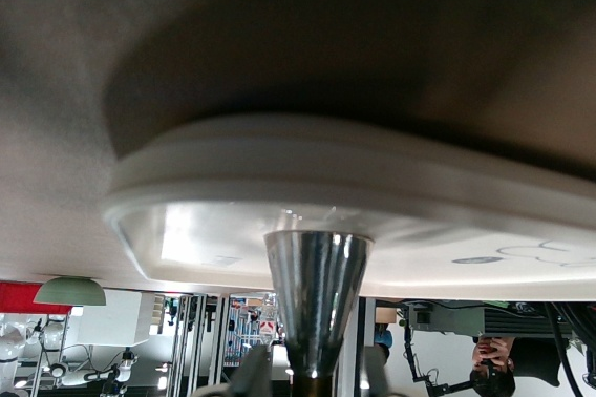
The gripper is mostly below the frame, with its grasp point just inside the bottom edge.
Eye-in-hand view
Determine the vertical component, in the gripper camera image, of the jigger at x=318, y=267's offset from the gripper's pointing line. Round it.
Up by 5 centimetres.
